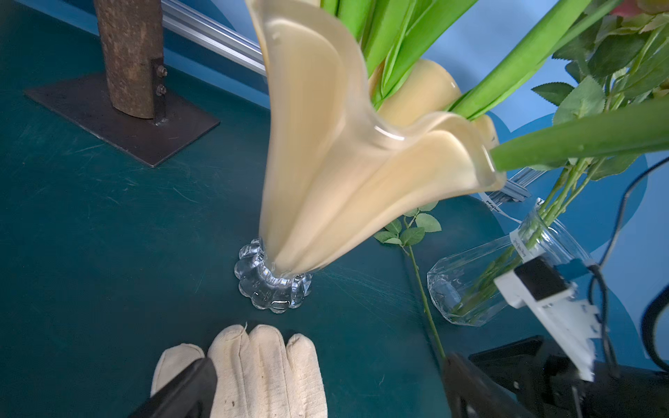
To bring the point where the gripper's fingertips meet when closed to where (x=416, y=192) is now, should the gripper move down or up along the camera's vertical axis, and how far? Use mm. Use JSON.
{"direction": "up", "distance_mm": 65}

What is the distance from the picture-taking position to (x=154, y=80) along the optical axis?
262mm

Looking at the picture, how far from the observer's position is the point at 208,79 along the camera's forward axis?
1.302 ft

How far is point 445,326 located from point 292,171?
33.8 centimetres

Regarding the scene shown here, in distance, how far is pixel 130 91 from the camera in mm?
261

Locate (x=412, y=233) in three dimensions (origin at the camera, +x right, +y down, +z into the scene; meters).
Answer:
(0.141, 0.018, 0.405)

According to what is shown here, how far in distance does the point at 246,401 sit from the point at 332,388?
0.280 ft

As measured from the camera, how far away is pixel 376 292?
0.322 metres

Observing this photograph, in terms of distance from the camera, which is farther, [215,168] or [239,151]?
[239,151]

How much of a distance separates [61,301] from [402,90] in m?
0.290

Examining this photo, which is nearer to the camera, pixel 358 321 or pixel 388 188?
pixel 388 188

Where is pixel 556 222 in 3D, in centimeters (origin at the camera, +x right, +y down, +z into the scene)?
(29.3, -0.1, 30.3)

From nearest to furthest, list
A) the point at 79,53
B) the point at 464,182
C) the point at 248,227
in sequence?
the point at 464,182
the point at 248,227
the point at 79,53

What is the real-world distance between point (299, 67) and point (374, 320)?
27.5 cm

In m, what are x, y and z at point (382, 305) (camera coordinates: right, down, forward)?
(0.069, 0.104, 0.314)

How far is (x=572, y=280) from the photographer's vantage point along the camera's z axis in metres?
0.193

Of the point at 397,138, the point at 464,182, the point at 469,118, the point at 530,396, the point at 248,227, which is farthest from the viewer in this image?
the point at 248,227

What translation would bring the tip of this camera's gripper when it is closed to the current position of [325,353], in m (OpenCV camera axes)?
(-0.005, 0.078, 0.151)

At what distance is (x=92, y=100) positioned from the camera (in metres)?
0.274

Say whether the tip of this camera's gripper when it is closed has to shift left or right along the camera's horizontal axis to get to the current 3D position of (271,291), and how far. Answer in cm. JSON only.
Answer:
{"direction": "left", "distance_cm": 6.0}

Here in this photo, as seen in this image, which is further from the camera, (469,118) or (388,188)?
(469,118)

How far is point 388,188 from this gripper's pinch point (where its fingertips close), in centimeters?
7.6

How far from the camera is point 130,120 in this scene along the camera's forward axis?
0.283m

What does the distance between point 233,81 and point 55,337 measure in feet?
1.282

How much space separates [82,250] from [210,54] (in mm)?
330

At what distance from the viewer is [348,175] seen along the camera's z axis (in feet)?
0.353

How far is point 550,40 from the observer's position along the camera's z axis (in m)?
0.115
